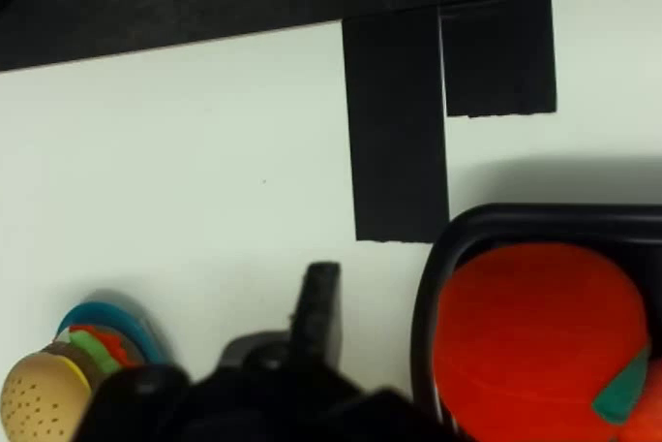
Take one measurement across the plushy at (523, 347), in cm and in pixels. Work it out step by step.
Actual size ≈ 8.0 cm
Edges: (434, 347), (647, 347)
Size in the image = 647 − 434 = 213 px
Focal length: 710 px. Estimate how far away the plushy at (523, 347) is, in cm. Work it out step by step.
Distance from the camera = focal length × actual size ÷ size in the image = 710 × 8.0 ÷ 213 = 26.7 cm
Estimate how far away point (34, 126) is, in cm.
43.6
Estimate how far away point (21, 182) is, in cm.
45.0
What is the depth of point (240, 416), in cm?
11.2
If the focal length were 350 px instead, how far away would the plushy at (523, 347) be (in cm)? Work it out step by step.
Distance from the camera = focal length × actual size ÷ size in the image = 350 × 8.0 ÷ 213 = 13.1 cm
